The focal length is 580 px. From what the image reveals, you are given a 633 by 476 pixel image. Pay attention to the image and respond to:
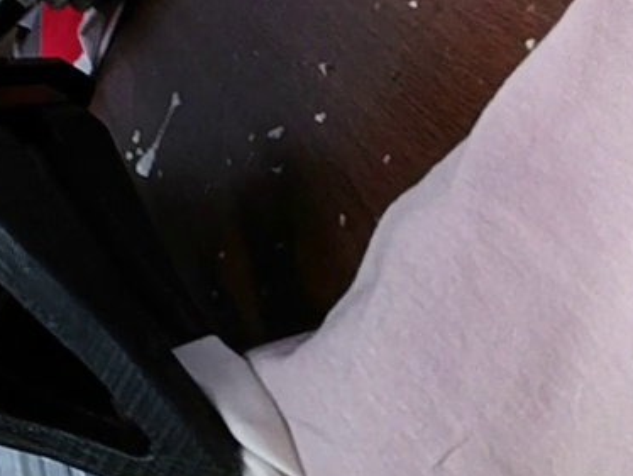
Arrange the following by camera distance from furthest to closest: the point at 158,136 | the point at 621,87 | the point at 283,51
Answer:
the point at 158,136
the point at 283,51
the point at 621,87

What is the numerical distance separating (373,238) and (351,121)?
0.03 m

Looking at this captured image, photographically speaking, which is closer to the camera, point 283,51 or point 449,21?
point 449,21

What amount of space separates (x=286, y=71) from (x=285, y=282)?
0.172 feet

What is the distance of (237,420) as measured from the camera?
9.4cm

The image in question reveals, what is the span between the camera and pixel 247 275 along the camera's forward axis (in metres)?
0.13

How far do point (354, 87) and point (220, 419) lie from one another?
0.07m

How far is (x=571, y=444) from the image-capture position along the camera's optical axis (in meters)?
0.06

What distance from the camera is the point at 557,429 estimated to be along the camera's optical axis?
0.212 ft

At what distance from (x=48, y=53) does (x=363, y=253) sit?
256mm

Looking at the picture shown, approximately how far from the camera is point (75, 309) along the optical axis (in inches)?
3.34

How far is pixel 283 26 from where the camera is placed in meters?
0.14

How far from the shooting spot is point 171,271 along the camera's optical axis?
10.7 cm

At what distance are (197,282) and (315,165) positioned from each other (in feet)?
0.16

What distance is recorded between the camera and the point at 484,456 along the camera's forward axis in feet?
0.23

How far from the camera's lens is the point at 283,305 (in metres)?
0.12

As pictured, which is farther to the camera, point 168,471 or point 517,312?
point 168,471

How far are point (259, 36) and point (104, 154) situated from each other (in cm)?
6.1

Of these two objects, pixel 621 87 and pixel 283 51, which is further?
pixel 283 51

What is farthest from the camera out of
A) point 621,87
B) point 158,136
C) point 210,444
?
point 158,136

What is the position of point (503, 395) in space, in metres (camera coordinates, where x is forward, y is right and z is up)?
(0.070, 0.025, -0.020)

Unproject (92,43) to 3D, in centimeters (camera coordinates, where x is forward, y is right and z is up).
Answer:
(24.4, -10.2, 9.3)

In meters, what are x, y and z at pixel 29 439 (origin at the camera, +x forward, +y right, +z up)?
(0.096, -0.055, -0.038)
